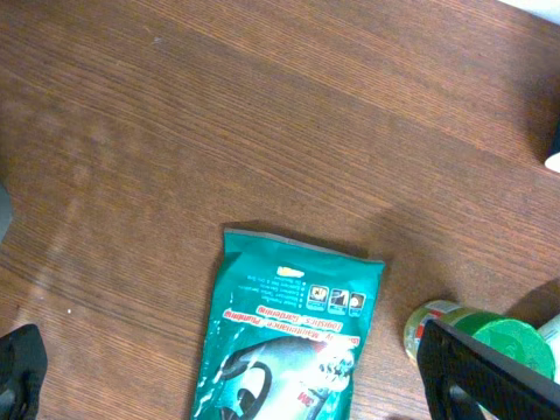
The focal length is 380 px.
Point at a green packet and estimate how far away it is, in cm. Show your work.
Pixel: (296, 289)
Edge pixels: (209, 322), (360, 350)
Apparent span = √((360 - 209)² + (350 - 322)²) = 154 px
Physical span ≈ 12.9 cm
Distance = focal length × physical span / apparent span = 380 × 12.9 / 154 = 31.8 cm
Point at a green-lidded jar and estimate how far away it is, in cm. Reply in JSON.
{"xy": [498, 331], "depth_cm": 25.8}
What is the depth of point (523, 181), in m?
0.36
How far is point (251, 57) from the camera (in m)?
0.36
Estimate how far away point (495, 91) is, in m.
0.37
